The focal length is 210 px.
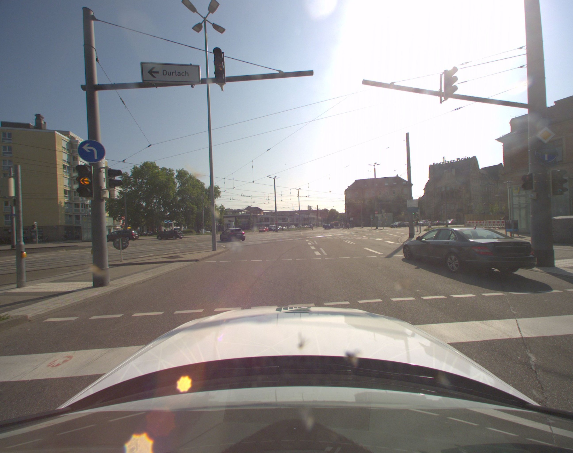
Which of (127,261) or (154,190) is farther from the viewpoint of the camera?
(154,190)

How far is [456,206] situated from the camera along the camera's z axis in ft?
254

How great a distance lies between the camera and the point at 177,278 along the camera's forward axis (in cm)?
651

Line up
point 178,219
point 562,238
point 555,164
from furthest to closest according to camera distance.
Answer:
point 178,219 > point 555,164 > point 562,238

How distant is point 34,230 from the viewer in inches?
1722

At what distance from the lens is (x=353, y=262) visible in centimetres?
871

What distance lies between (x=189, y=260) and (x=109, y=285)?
391 cm

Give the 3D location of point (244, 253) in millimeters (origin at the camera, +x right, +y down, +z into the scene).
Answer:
(-2739, 1618, 12642)

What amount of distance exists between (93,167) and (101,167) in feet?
0.58

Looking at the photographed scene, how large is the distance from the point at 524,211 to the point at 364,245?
15.2 m

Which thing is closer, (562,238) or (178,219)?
(562,238)

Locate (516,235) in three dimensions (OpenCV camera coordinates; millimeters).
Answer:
(6430, 280, 6113)

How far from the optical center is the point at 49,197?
44.5 meters

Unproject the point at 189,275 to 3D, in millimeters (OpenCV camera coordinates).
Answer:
(-3261, 1588, 6935)

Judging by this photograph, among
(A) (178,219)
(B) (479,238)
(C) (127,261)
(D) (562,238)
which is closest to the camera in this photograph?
(B) (479,238)

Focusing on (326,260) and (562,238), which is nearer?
(326,260)

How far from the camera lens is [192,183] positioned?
67211 millimetres

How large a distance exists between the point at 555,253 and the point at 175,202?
66.7 m

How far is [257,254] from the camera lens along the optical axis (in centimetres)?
1195

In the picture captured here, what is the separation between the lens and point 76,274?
25.3 feet

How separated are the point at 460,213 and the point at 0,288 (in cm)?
10267

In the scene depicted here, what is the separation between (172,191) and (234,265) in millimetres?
55331

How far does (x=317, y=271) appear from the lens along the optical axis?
7152 millimetres
